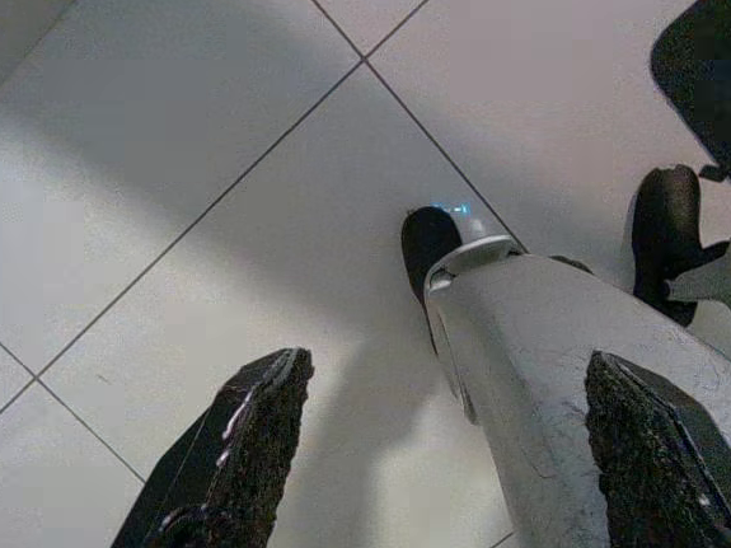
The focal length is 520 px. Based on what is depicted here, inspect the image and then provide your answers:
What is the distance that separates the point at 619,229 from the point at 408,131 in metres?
0.274

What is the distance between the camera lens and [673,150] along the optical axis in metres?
0.597

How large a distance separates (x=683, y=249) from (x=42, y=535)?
886 mm

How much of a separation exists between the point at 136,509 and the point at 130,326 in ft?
2.074

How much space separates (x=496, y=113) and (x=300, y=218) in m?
0.255

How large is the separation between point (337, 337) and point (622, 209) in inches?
14.59

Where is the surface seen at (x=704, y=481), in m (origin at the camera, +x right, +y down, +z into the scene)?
(0.048, 0.029, 0.071)

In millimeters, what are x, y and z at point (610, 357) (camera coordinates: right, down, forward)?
(50, 17, 105)

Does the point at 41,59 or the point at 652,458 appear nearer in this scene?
the point at 652,458

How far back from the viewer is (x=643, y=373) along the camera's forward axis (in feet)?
0.322

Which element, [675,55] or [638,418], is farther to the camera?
[675,55]

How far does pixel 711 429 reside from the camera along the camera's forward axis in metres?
0.080

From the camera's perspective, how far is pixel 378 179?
23.96 inches

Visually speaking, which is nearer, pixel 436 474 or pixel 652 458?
pixel 652 458

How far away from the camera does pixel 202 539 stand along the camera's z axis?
6.9 cm

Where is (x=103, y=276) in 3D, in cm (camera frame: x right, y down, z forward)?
(-32.1, 0.3, 63.8)

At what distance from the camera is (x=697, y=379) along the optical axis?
0.123 m

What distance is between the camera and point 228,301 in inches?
25.02

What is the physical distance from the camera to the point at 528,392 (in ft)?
0.431

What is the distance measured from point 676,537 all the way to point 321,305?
56.6 centimetres

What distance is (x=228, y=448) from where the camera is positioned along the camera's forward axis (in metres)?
0.080
